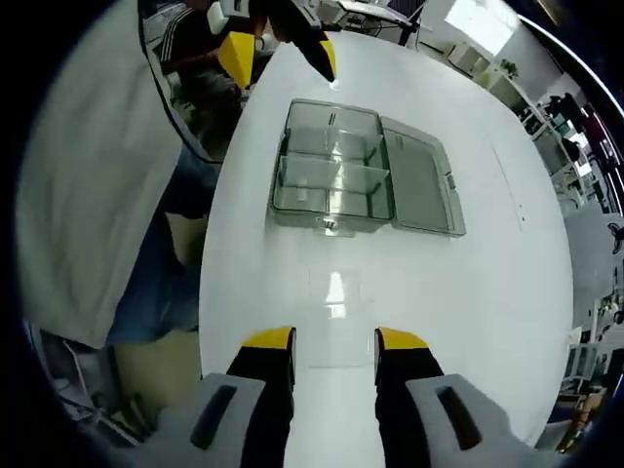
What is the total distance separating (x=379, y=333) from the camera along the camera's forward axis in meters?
0.102

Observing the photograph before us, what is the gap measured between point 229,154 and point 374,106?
25.8 cm

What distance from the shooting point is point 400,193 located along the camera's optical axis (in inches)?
9.20

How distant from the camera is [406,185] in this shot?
0.241 meters

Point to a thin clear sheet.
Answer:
(334, 290)

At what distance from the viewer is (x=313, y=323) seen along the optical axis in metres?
0.195

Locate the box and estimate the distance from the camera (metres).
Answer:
(331,171), 0.205 metres

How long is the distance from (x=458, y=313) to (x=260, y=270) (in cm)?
25.7

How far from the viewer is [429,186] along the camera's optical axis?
25.1cm

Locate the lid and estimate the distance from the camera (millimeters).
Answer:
(419, 180), 250 millimeters

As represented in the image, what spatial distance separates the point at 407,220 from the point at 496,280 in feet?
0.715

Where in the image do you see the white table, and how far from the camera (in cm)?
(487, 272), 25.6 cm

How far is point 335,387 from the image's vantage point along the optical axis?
177 mm

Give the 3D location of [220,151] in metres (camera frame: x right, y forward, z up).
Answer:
(-0.630, 1.010, 0.504)

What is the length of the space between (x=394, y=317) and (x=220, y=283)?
7.52 inches

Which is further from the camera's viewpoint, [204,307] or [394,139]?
[394,139]

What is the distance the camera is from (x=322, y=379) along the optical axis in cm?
17.8

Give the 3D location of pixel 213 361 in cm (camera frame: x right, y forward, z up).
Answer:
(-12.1, 16.2, -12.9)

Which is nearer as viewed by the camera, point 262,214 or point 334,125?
point 262,214

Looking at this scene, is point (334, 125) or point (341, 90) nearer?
point (334, 125)

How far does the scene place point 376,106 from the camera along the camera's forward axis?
1.014 feet
